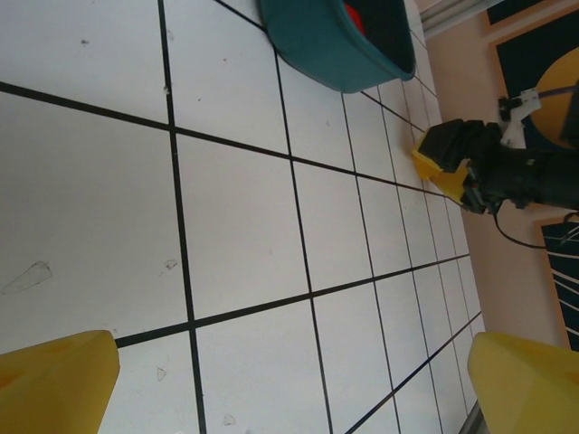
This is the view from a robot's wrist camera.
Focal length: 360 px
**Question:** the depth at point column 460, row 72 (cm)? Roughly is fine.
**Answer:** 71 centimeters

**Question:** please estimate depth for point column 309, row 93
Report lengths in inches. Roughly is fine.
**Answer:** 12 inches

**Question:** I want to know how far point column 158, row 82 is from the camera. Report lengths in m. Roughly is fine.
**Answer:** 0.18 meters

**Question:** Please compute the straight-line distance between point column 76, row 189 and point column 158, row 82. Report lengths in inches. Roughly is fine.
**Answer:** 3 inches

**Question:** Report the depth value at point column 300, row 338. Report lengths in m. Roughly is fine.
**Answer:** 0.23 meters

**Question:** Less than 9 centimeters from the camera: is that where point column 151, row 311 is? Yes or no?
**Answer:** no

